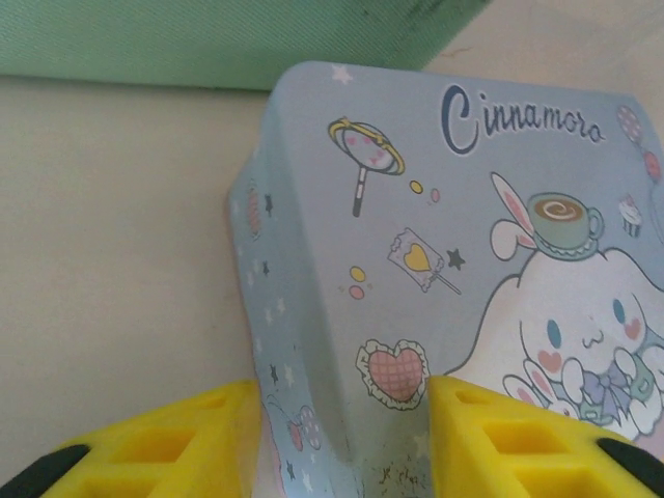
How much farther forward along the gripper's axis is the pale blue cartoon tin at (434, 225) than the fingertips? Use centimeters.
3.1 cm.
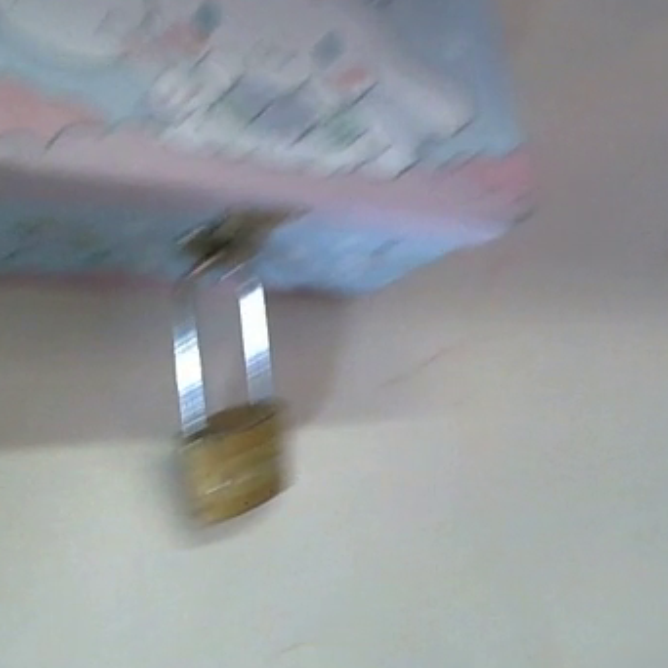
How much farther forward along the gripper's axis is the small slick padlock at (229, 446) than the fingertips? Use centimeters.
8.9 cm.
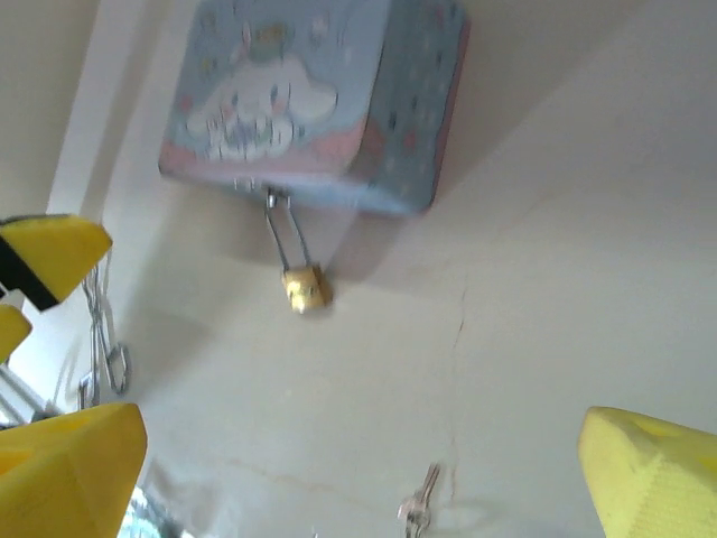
How much farther forward along the gripper's axis is the small silver key than the fingertips? Use centimeters.
7.5 cm.
